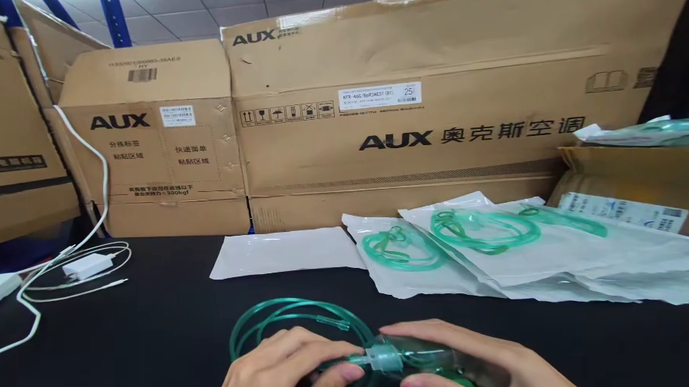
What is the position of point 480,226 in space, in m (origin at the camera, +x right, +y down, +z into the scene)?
(0.217, 0.073, 0.484)

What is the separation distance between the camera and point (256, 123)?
44.2 cm

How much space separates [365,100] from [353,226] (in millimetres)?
314

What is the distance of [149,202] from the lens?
447 millimetres

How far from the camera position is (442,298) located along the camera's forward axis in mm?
354

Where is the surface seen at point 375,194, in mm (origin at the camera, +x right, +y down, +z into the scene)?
(60, 1, 548)

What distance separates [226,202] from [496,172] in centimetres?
55.7

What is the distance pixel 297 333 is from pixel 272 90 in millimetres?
484

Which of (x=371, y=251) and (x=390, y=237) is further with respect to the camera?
(x=390, y=237)

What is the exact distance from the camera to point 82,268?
30.7 cm

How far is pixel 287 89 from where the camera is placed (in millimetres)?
438

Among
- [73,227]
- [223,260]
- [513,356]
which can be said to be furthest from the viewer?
[73,227]

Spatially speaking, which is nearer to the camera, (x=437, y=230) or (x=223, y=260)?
(x=223, y=260)

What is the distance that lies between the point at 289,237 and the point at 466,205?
0.35 metres

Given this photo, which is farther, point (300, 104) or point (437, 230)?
point (437, 230)

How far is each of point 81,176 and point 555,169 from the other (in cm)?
99.4

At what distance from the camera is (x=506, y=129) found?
0.53m

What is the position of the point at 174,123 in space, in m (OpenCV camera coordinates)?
(-0.328, -0.183, 0.403)

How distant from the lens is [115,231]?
0.45m

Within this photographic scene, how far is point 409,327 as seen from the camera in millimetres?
223

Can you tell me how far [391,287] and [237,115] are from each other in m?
0.46

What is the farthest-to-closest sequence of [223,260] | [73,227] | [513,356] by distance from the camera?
1. [73,227]
2. [223,260]
3. [513,356]

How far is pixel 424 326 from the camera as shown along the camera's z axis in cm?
22.2
